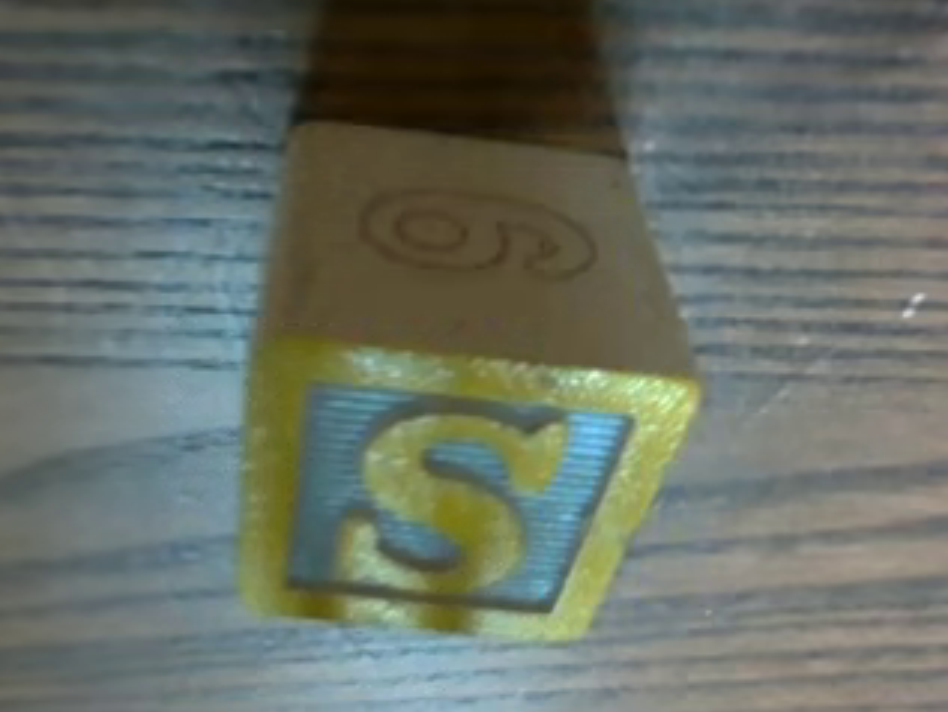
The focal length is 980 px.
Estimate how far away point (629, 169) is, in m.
0.084
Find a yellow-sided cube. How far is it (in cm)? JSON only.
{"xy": [468, 384], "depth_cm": 6.5}
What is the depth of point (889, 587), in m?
0.125
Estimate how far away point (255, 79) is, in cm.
8.1
